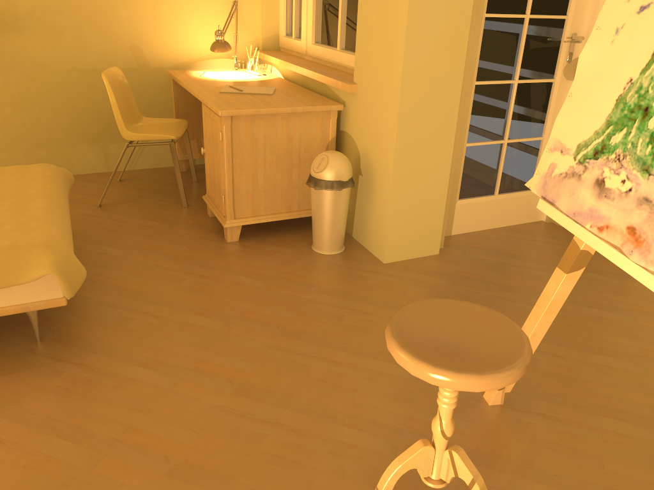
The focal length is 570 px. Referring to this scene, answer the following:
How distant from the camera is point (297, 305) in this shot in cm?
251

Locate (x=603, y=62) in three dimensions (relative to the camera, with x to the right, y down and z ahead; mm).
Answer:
(761, -503, 1557)

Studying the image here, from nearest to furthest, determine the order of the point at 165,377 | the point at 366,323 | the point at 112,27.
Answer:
the point at 165,377 → the point at 366,323 → the point at 112,27

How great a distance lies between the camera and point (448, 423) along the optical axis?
146cm

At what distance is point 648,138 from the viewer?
1.36m

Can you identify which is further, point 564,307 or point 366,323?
point 564,307

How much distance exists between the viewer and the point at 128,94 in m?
3.62

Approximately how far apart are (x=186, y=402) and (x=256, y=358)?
0.33 m

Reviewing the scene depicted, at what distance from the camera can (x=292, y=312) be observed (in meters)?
2.46

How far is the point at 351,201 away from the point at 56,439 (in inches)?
75.8

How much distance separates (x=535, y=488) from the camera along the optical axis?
164 cm

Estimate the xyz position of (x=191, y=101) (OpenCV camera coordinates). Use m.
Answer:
(-0.95, -1.02, 3.99)

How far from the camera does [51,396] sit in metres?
1.91

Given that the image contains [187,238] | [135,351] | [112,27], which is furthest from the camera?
[112,27]

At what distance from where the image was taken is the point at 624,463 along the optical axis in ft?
5.71

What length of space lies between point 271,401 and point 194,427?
0.27m

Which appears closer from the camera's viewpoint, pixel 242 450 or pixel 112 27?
pixel 242 450

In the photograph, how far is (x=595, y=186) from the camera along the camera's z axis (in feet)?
4.94

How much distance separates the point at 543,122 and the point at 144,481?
9.18 ft

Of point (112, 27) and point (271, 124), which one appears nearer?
point (271, 124)

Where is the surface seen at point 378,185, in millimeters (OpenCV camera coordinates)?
(261, -299, 2871)

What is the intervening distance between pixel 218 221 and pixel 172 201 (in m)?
0.45

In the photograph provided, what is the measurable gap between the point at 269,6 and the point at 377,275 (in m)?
2.36
